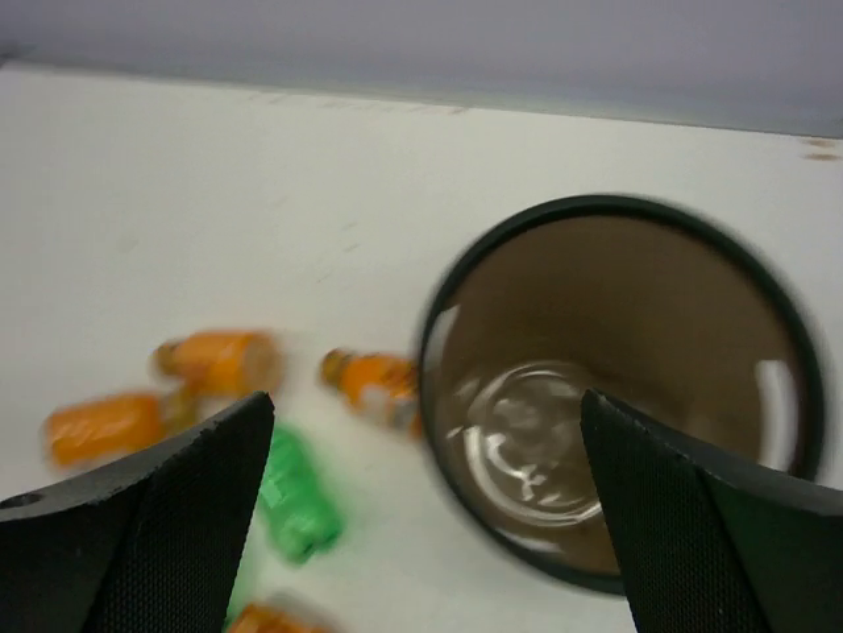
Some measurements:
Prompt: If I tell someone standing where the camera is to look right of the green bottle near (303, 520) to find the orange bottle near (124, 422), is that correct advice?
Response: no

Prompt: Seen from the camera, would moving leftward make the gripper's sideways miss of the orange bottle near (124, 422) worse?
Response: no

